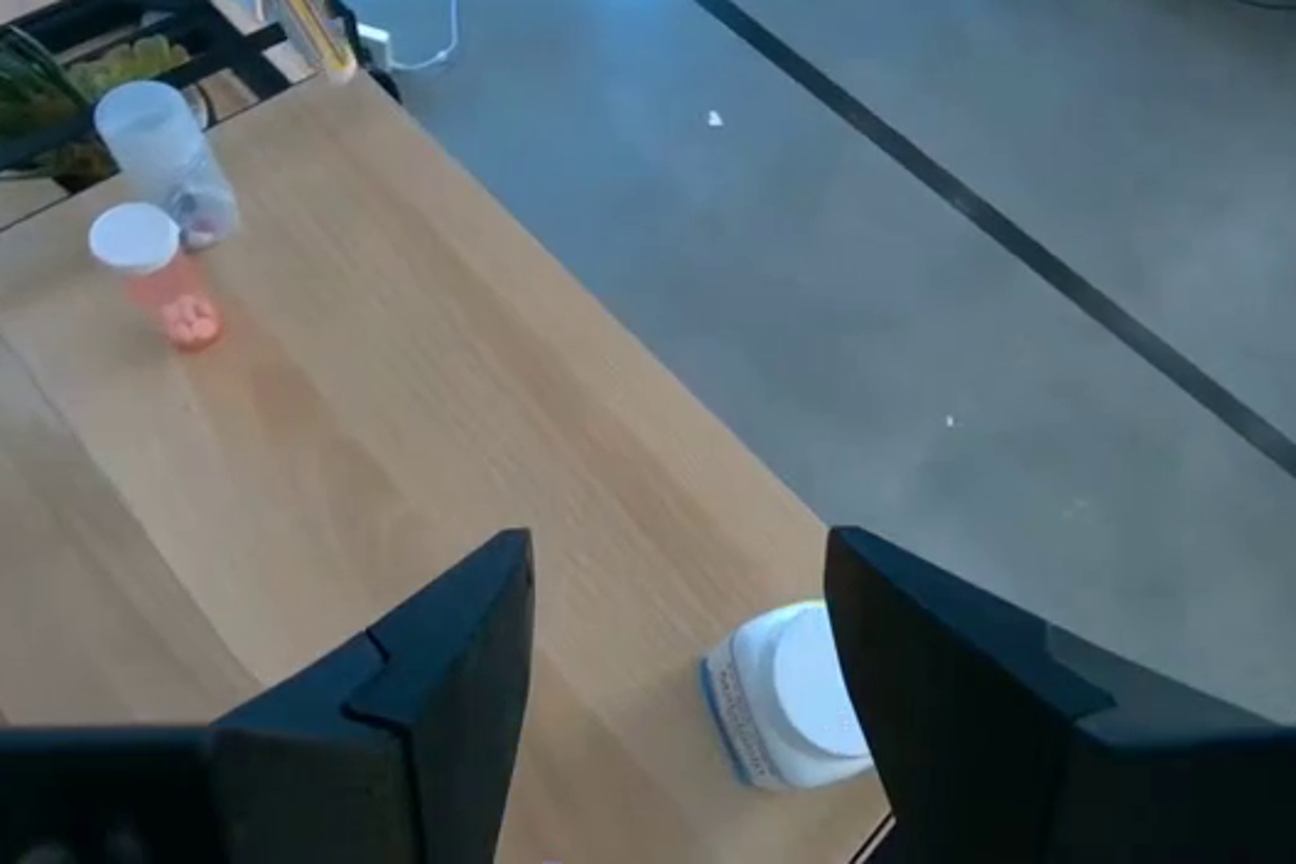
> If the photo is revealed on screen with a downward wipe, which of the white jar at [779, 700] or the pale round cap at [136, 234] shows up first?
the pale round cap
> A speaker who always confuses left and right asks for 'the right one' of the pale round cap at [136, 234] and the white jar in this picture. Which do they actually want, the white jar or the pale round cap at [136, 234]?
the pale round cap
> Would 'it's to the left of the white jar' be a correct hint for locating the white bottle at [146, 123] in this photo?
yes
